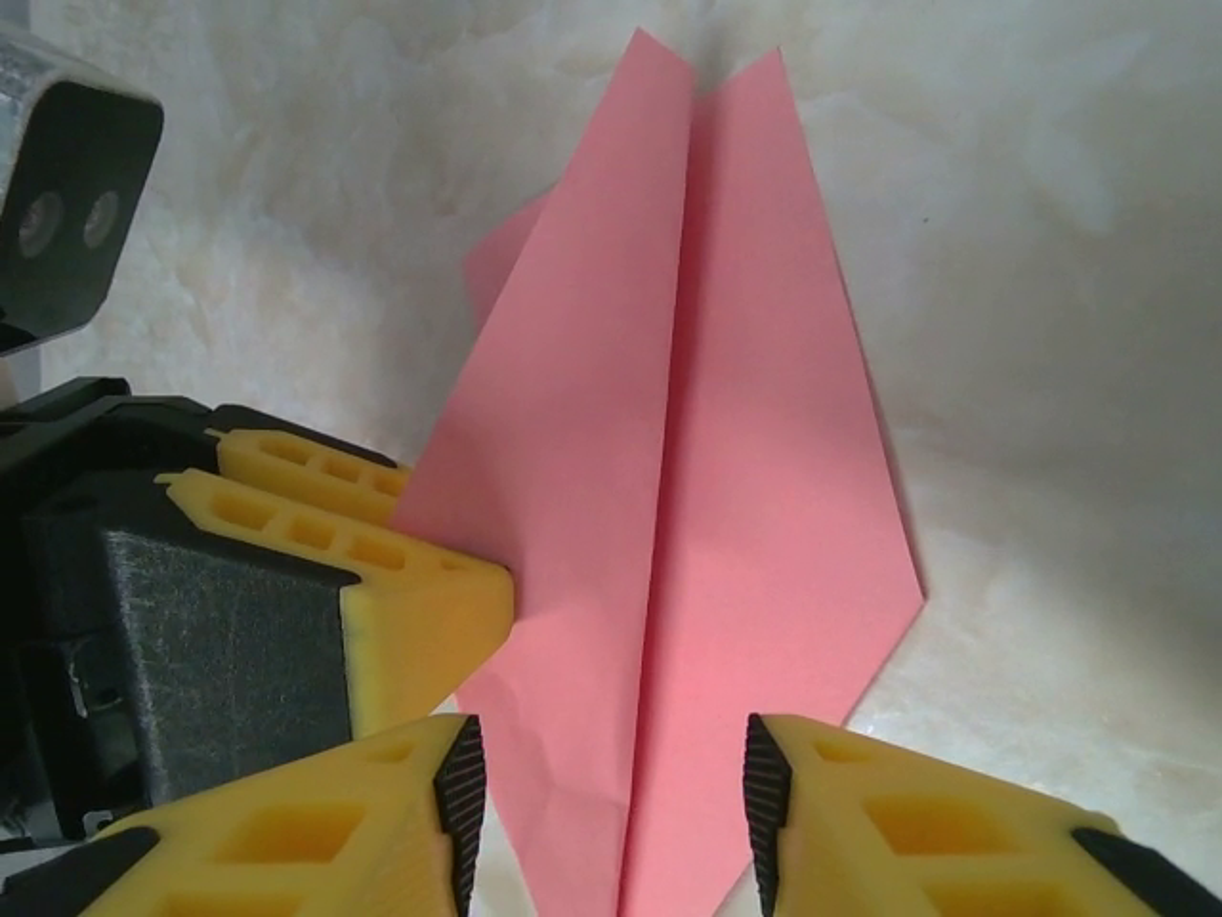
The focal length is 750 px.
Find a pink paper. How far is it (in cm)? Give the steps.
Location: (541, 463)
Endpoints: (423, 457), (658, 480)
Apparent size = sqrt((658 - 423)**2 + (480 - 457)**2) = 236 px
True size ~ 4.8 cm
Distance from the camera = focal length * true size / apparent size = 750 * 4.8 / 236 = 15.3 cm
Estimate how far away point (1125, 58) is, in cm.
10.1
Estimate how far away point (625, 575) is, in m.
0.159
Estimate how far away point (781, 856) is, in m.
0.080
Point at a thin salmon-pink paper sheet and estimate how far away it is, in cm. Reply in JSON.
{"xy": [655, 440], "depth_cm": 15.4}
